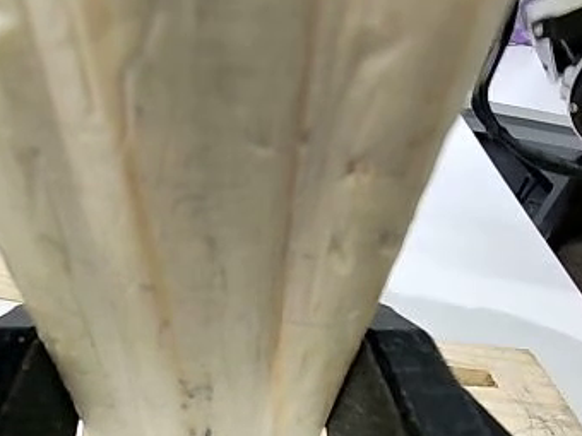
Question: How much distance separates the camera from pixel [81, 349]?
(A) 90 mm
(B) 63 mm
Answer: B

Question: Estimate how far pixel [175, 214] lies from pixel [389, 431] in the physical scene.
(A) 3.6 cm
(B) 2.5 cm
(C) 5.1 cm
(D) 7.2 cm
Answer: A

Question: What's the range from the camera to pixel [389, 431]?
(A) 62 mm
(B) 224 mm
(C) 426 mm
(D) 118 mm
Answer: A

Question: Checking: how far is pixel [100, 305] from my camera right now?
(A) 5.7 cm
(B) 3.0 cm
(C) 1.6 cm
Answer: A

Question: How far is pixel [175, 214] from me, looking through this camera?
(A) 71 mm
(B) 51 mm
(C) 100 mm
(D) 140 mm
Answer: B

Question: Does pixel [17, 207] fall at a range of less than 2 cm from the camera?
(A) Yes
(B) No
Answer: B

